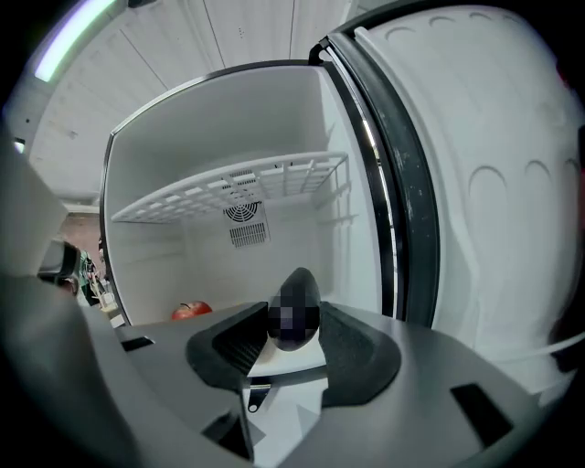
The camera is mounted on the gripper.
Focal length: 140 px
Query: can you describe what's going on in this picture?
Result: a gripper is reaching into an open, mostly empty white fridge or freezer while holding something dark. there's a wire rack and a vent at the back, and a red fruit sits low on the left. the door is swung open on the right.
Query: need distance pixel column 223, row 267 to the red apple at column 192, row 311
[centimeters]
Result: It's about 14.7 cm.
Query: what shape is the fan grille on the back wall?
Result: round
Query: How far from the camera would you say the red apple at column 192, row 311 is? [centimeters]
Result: Maybe 18.7 cm.
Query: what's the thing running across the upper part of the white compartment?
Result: a white wire shelf
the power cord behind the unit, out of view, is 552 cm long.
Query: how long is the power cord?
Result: the power cord is 552 cm long.
